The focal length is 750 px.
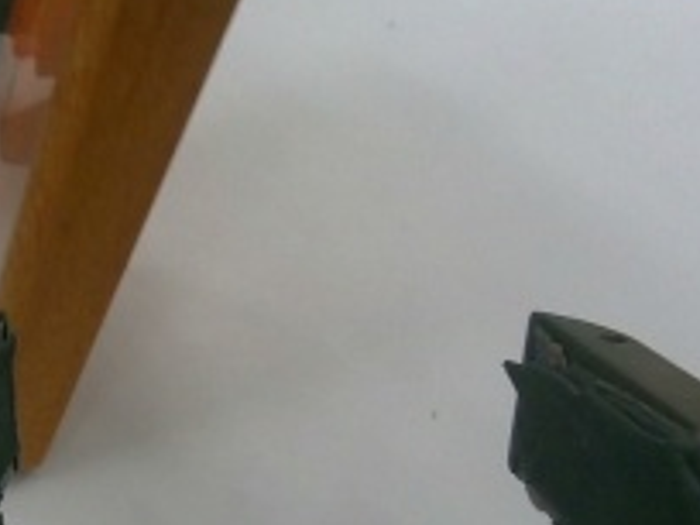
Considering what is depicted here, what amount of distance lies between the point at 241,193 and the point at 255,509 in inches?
4.57

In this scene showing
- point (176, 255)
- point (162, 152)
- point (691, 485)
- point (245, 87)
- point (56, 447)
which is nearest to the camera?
point (691, 485)

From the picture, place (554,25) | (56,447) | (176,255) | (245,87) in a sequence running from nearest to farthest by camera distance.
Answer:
(56,447) < (176,255) < (245,87) < (554,25)

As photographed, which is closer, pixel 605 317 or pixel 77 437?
pixel 77 437

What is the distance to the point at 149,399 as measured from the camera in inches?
7.61

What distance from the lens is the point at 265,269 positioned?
23.2cm

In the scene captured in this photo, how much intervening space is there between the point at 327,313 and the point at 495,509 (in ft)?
0.23

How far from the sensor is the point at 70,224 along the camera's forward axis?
13.1cm

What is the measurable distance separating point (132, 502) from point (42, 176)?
0.09 metres

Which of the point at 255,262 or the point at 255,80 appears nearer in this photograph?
the point at 255,262

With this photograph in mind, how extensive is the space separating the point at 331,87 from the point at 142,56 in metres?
0.19

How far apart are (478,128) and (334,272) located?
0.308ft

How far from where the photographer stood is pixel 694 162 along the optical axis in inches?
11.44

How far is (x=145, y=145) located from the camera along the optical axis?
4.98 inches

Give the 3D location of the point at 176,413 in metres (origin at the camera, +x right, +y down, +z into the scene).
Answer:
(-0.046, 0.040, 0.192)

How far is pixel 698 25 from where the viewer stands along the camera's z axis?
36.5cm

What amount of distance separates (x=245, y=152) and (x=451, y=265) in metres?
0.09

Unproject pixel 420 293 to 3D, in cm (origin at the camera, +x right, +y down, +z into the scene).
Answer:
(2.0, 1.0, 23.3)

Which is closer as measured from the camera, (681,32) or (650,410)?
(650,410)

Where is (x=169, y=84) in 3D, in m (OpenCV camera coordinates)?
(-0.030, -0.029, 0.122)

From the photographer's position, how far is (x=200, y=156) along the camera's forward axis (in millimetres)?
269

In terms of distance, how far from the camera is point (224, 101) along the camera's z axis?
0.29 metres

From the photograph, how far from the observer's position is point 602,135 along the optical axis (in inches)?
11.73
